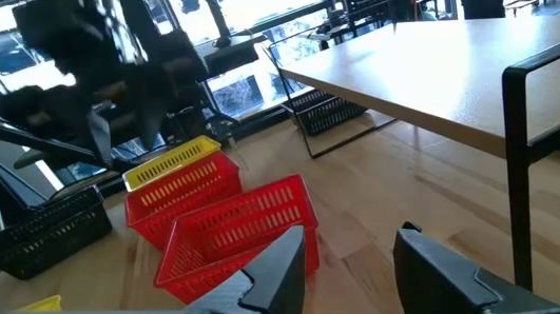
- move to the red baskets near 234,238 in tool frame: 109 millimeters left, 149 millimeters down, 256 millimeters forward.
